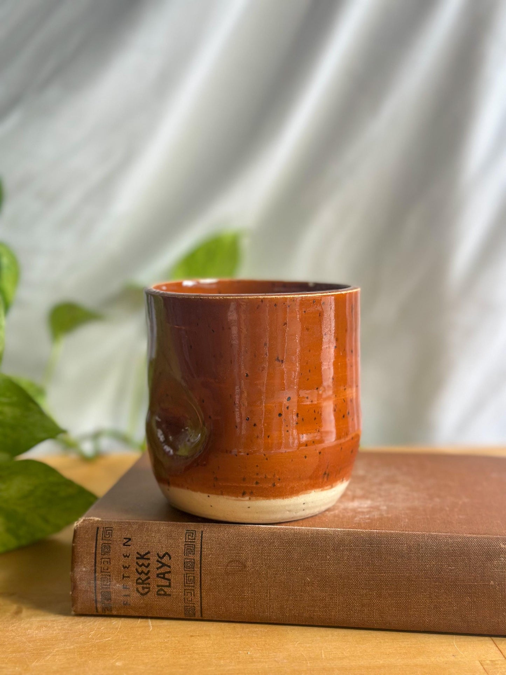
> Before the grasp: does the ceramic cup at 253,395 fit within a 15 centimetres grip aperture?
yes
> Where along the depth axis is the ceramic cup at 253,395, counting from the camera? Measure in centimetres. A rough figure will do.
36 centimetres
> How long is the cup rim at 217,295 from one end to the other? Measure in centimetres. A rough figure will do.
8 centimetres
